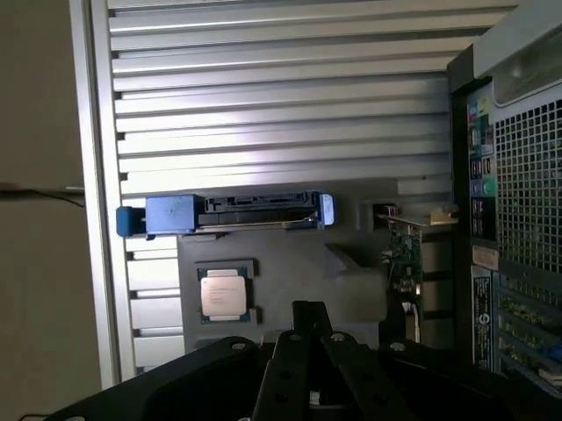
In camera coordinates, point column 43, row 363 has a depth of 1169 mm.
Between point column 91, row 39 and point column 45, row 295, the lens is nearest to point column 91, row 39.
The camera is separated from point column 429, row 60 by 325 mm.
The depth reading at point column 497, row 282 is 294 mm.
